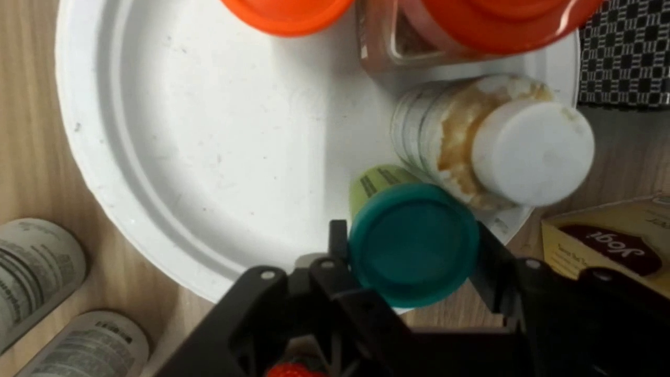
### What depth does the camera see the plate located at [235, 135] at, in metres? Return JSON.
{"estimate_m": 0.183}

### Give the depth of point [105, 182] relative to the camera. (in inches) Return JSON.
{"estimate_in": 6.5}

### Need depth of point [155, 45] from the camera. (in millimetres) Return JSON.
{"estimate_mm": 168}

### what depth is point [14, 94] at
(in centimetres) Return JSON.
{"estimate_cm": 17.5}

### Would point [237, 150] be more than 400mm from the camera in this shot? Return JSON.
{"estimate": false}

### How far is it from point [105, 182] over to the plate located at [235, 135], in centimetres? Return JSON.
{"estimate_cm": 5.9}

